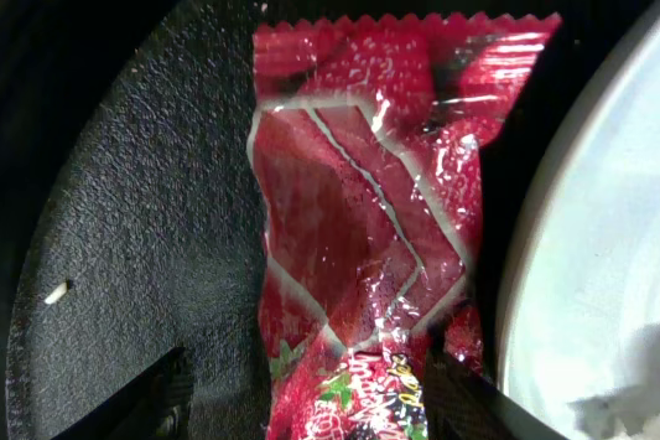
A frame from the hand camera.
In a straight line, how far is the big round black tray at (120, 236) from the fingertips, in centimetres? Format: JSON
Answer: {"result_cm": 5.1}
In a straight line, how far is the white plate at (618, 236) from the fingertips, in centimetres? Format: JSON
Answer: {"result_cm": 7.6}
